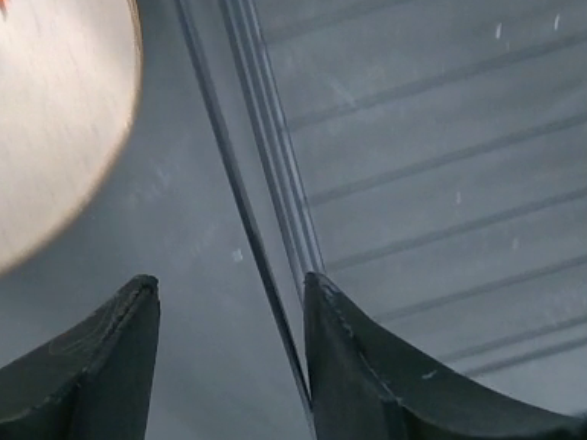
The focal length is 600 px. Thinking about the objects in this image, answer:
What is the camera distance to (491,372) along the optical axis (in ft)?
0.992

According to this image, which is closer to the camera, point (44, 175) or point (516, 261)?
point (44, 175)

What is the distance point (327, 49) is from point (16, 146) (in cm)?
11.6

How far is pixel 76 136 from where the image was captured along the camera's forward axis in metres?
0.195

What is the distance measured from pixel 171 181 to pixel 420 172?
0.324 ft

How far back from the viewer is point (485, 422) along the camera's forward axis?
0.211 feet

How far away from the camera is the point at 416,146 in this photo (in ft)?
0.784

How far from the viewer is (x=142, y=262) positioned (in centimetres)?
24.4

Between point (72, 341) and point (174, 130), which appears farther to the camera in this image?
point (174, 130)

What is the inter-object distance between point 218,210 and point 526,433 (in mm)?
201

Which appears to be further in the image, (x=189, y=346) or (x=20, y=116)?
(x=189, y=346)

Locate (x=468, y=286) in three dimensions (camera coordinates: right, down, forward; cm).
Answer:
(7.7, 3.0, 27.5)

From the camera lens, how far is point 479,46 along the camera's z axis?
0.224m

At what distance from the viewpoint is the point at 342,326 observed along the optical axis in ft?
0.358

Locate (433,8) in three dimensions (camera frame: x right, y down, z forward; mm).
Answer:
(49, -74, 214)

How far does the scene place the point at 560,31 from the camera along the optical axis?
22.6cm

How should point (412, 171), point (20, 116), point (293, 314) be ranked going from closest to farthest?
point (20, 116)
point (412, 171)
point (293, 314)

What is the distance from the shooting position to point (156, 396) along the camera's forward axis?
279 mm

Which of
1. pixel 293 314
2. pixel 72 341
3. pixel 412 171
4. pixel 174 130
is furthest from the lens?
pixel 293 314

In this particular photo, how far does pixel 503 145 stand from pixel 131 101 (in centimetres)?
14.6

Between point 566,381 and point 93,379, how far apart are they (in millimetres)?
287

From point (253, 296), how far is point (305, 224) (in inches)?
1.59

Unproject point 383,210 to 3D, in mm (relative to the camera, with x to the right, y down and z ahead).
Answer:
(36, -4, 250)
